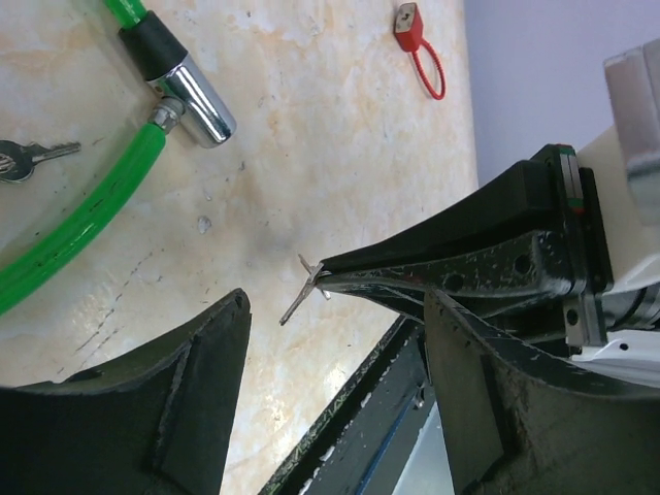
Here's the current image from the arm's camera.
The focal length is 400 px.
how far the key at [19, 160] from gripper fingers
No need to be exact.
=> It's 0.12 m.
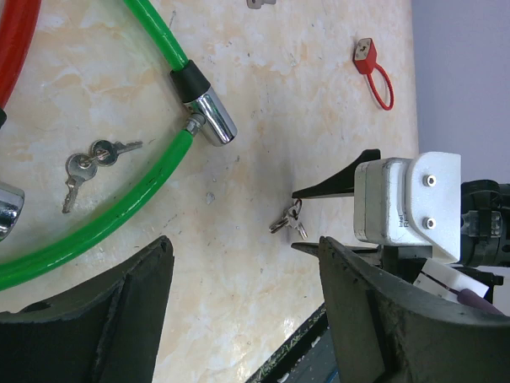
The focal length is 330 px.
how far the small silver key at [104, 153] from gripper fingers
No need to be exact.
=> It's 0.09 m.
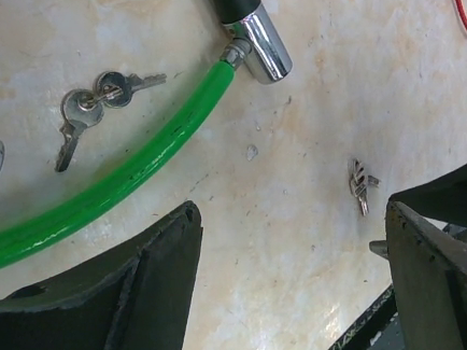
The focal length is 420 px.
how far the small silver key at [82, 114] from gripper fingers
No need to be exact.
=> It's 0.09 m.
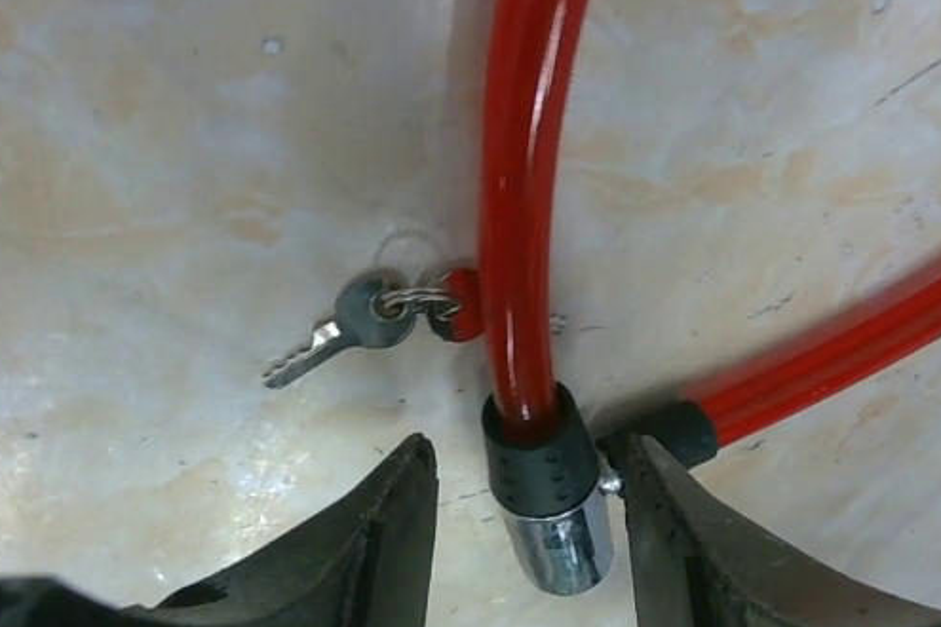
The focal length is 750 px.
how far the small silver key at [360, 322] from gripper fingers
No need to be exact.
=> It's 0.04 m.
